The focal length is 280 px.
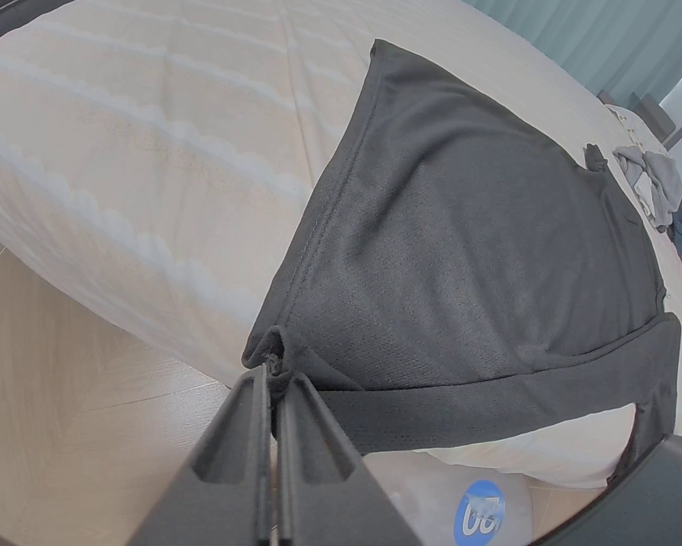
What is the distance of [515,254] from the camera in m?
0.205

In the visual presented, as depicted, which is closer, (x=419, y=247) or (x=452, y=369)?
(x=452, y=369)

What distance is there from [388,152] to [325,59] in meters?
0.140

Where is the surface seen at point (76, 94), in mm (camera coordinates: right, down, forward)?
(-195, -134, 123)

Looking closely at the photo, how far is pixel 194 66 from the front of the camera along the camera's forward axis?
17.2 centimetres

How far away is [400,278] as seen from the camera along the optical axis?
15.8 cm

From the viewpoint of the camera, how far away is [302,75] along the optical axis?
0.206 m

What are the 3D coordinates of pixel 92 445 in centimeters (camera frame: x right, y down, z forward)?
(-42.3, 34.5, 34.6)

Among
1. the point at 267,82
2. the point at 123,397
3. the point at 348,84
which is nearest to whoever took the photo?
the point at 267,82

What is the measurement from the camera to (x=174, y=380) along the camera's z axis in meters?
0.448

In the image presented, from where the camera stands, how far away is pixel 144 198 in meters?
0.127

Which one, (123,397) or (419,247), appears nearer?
(419,247)

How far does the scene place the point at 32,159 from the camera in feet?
0.339

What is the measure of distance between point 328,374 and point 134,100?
0.718 ft

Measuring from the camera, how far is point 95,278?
14.6 centimetres

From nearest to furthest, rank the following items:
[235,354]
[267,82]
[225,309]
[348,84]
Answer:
[225,309]
[235,354]
[267,82]
[348,84]

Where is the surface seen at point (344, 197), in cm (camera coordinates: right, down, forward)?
(0.3, -4.5, 16.4)

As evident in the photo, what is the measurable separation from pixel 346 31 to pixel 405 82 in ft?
0.417

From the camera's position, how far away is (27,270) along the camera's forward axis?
368 mm

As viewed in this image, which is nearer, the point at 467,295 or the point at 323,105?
the point at 467,295

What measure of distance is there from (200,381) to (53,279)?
32.2cm

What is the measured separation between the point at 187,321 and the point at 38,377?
545mm

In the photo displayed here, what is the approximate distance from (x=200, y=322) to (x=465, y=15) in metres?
1.035
